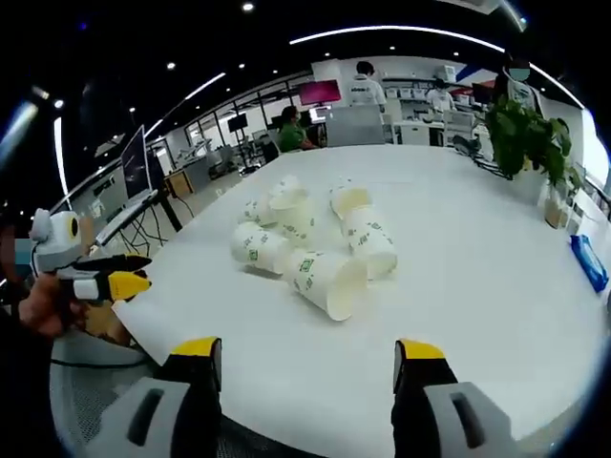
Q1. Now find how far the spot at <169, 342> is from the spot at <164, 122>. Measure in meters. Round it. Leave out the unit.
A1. 6.02

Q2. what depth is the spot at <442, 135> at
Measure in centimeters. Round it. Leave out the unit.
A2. 183

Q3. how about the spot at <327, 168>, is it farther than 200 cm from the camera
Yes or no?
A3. No

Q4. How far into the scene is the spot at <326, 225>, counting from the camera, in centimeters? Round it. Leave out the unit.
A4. 39

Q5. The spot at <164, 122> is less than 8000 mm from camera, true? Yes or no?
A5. Yes

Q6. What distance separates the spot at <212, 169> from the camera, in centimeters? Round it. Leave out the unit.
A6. 427

